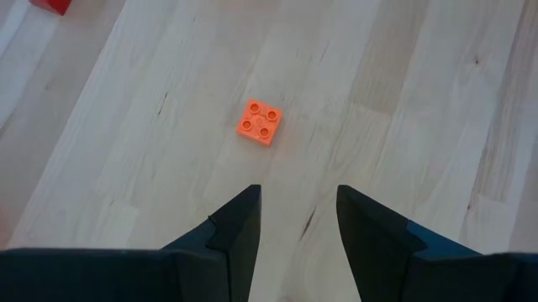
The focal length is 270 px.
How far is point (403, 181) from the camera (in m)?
0.253
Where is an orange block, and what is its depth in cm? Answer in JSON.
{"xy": [262, 116], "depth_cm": 23.5}
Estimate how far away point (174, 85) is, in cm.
25.4
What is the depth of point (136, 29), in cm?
25.8
